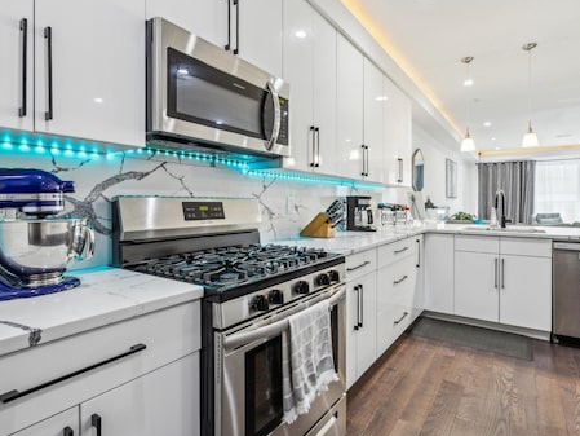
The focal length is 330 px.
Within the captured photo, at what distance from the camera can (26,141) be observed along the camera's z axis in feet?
3.87

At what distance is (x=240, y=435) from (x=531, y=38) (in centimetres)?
367

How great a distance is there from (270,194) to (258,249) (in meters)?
0.53

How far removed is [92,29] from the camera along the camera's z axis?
43.5 inches

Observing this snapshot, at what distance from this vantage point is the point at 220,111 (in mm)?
1467

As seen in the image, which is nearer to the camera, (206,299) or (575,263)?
(206,299)

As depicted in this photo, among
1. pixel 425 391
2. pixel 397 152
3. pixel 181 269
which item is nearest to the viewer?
pixel 181 269

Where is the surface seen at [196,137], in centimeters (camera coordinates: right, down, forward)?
(-35, -32, 136)

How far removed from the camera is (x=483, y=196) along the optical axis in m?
9.28

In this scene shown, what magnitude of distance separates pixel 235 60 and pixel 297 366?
1.31m

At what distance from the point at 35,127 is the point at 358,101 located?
6.79ft

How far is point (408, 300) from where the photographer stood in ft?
9.17

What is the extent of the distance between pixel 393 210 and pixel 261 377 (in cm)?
272

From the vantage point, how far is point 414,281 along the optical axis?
2.94 m

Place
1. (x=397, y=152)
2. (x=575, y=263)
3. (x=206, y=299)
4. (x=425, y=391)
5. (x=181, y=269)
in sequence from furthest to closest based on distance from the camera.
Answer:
(x=397, y=152) → (x=575, y=263) → (x=425, y=391) → (x=181, y=269) → (x=206, y=299)

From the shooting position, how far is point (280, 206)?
7.46ft

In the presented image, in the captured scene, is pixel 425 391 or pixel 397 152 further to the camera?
pixel 397 152

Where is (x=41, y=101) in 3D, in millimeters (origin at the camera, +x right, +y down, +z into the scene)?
(-678, -326, 1015)

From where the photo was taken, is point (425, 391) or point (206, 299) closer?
point (206, 299)

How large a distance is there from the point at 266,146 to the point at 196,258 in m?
0.61

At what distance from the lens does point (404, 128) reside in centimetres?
346

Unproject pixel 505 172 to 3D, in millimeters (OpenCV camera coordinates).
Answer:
(6261, -1307, 8885)

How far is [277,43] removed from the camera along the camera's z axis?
1.77 meters
